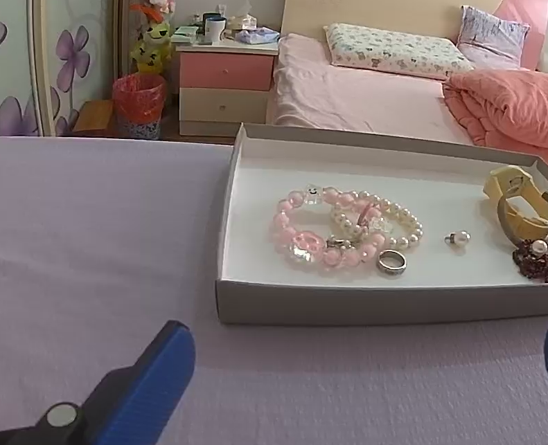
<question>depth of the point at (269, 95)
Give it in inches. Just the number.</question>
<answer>74</answer>
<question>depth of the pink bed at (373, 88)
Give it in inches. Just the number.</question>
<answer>60</answer>
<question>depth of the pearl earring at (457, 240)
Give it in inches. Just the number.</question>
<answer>12</answer>
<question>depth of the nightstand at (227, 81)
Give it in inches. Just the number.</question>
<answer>74</answer>
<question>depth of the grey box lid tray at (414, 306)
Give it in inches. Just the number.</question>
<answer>9</answer>
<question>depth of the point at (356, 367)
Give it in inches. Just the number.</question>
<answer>9</answer>
